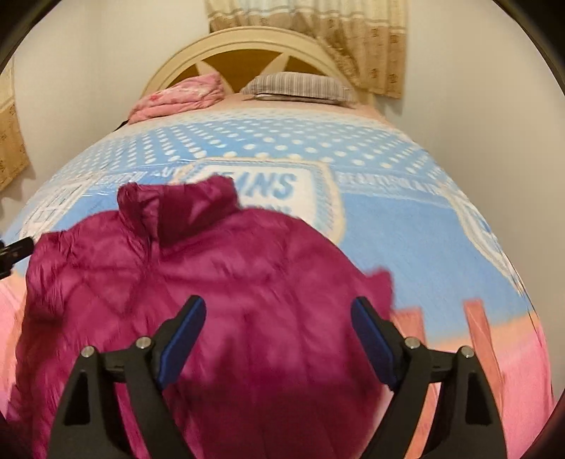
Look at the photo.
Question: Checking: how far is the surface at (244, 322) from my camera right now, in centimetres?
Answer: 16.0 centimetres.

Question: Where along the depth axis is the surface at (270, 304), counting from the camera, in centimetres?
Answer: 17.0 centimetres.

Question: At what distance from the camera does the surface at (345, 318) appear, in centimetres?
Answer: 15.6 centimetres.

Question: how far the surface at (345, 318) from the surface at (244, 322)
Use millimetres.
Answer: 80 millimetres.

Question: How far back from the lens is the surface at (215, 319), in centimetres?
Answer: 16.4 centimetres.

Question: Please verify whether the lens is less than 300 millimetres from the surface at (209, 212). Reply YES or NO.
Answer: YES.

